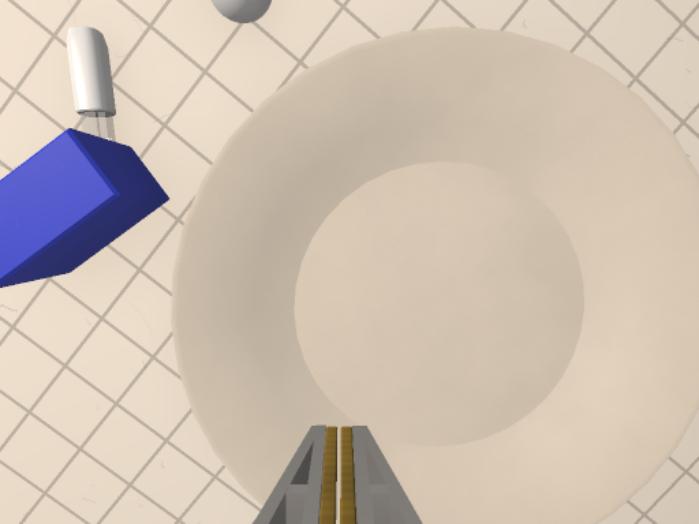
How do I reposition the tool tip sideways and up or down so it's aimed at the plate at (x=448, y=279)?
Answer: 5.5 cm to the right and 1.4 cm up.
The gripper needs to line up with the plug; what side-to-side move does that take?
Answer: 11.3 cm to the left.
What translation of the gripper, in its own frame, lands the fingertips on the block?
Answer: 10.5 cm to the left, 5.1 cm up and 8.3 cm forward.
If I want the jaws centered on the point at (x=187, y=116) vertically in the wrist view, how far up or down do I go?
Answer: 9.4 cm up.
